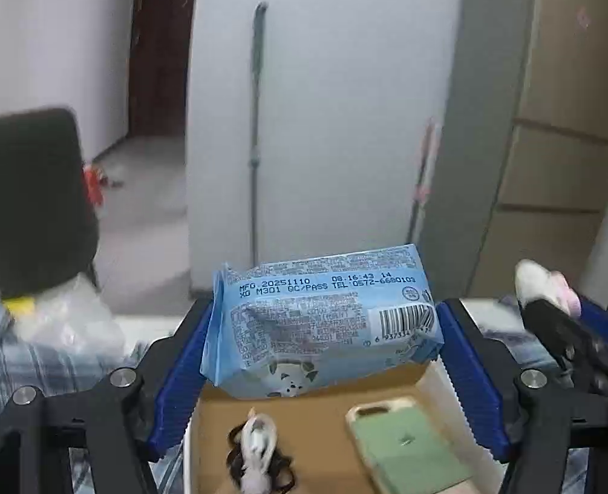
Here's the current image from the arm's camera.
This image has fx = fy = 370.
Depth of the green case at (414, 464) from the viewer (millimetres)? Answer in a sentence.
I'd say 261 mm.
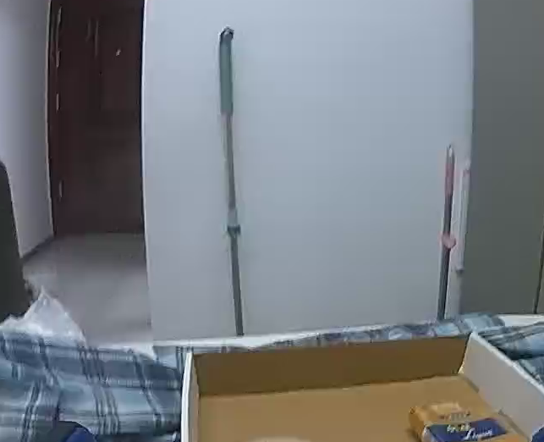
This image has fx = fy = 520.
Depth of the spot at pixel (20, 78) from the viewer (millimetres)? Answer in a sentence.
I'd say 3318 mm.
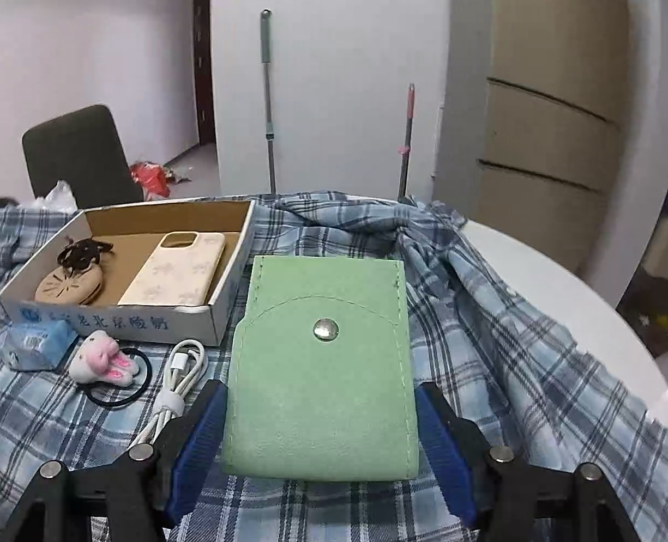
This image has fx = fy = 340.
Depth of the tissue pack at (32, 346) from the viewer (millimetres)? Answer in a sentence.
I'd say 176 mm.
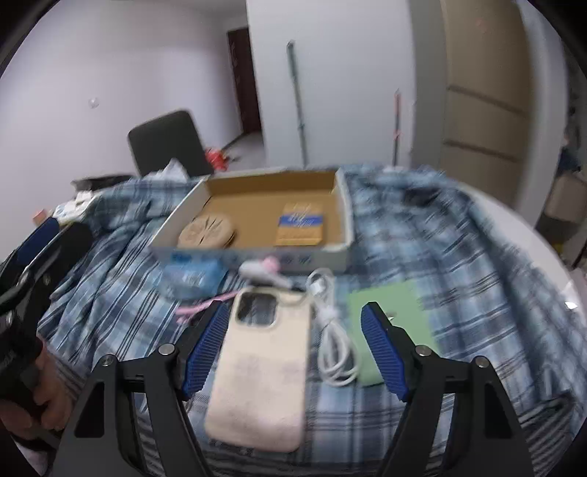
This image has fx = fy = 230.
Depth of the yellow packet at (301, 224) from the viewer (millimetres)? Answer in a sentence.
I'd say 277 mm.
